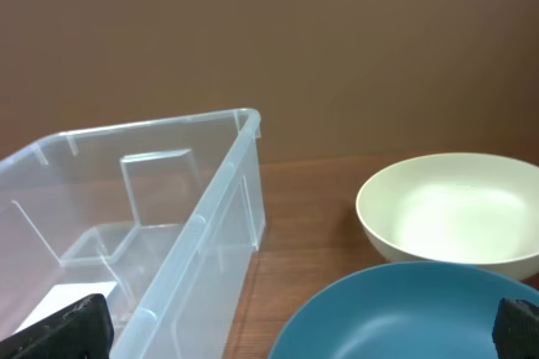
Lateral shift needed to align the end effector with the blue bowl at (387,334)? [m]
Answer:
Right: 0.054 m.
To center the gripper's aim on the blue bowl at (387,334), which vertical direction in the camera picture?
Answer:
Down.
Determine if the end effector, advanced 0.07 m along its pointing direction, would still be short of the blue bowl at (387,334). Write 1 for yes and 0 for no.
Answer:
1
